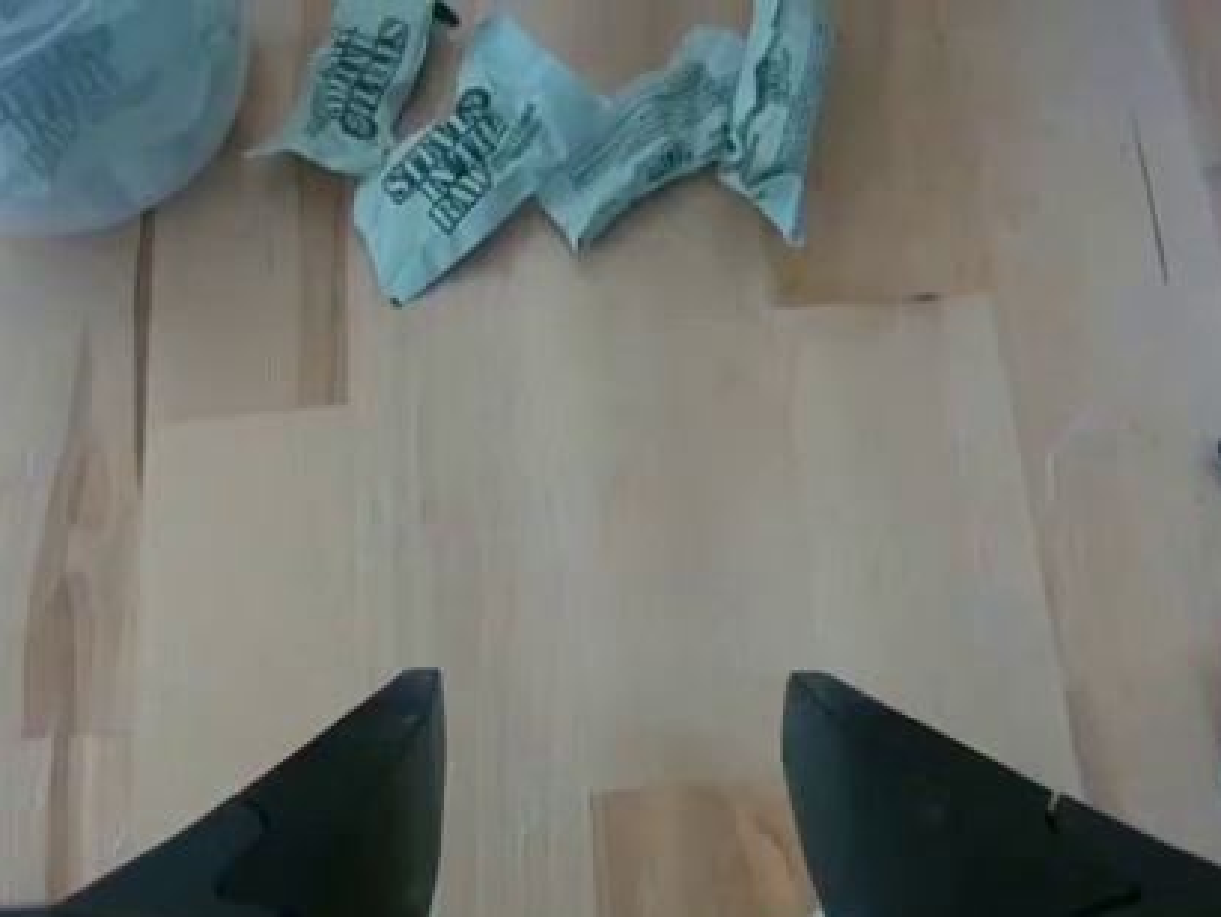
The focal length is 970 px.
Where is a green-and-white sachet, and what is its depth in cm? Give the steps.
Pixel: (662, 138)
Edge pixels: (554, 222), (741, 65)
Size in pixels = sqrt((741 - 554)^2 + (222 - 65)^2) = 244 px
Physical size ≈ 5.4 cm
Depth = focal length * physical size / size in pixels = 970 * 5.4 / 244 = 21.5 cm
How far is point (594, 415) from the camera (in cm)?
19.4
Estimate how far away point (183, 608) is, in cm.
19.2
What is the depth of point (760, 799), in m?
0.17
